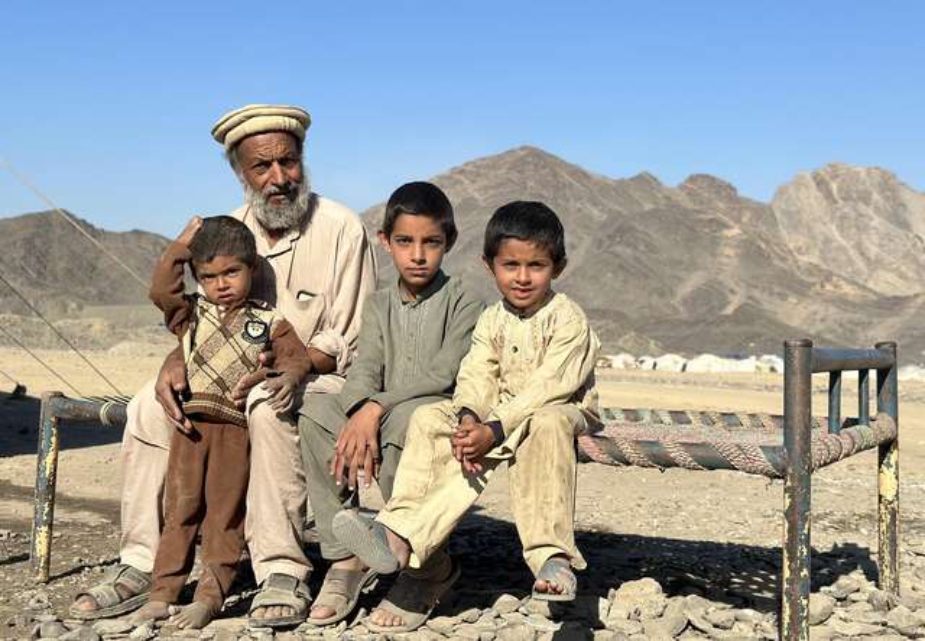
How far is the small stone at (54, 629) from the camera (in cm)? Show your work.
Opposite edges: (37, 630), (68, 630)
Actual size ≈ 11.2 cm
Size in pixels = 68 − 37 = 31 px
Focal length ≈ 1040 px
Distance from the camera = focal length × actual size / size in pixels = 1040 × 11.2 / 31 = 375.7 cm
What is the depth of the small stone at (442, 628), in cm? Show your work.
Opposite edges: (426, 624), (458, 624)
Actual size ≈ 12.0 cm
Size in pixels = 458 − 426 = 32 px
Distance from the camera = focal length × actual size / size in pixels = 1040 × 12.0 / 32 = 390.0 cm
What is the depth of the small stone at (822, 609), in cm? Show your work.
Opposite edges: (818, 592), (818, 625)
Actual size ≈ 12.9 cm
Size in pixels = 625 − 592 = 33 px
Distance from the camera = focal length × actual size / size in pixels = 1040 × 12.9 / 33 = 406.5 cm
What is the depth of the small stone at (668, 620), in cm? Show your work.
Opposite edges: (644, 635), (684, 602)
Actual size ≈ 19.4 cm
Size in pixels = √((684 − 644)² + (635 − 602)²) = 52 px
Distance from the camera = focal length × actual size / size in pixels = 1040 × 19.4 / 52 = 388.0 cm
